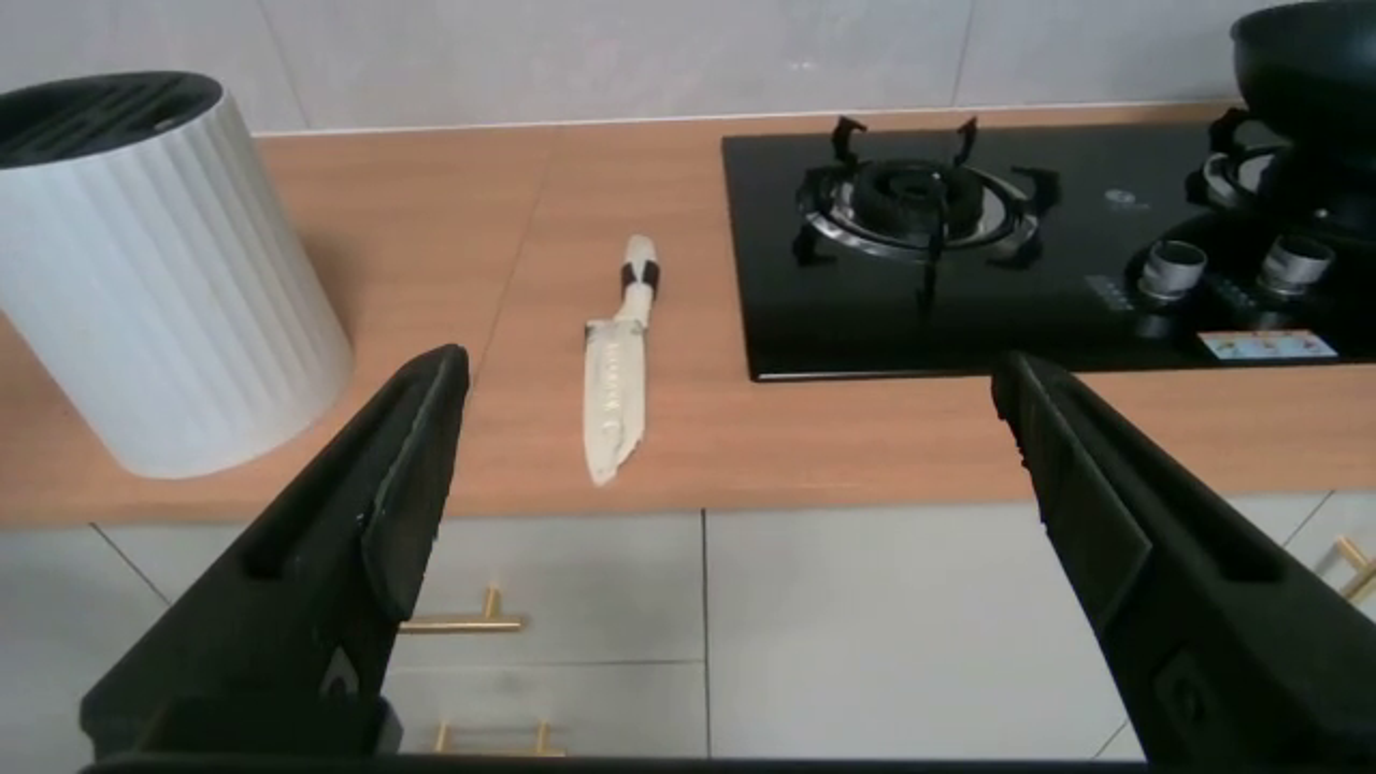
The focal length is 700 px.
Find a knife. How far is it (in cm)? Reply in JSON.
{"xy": [613, 336], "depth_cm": 45.8}
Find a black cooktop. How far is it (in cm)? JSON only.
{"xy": [863, 310], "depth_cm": 48.9}
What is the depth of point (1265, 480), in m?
0.395
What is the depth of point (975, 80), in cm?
82.1
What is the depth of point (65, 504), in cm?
40.0
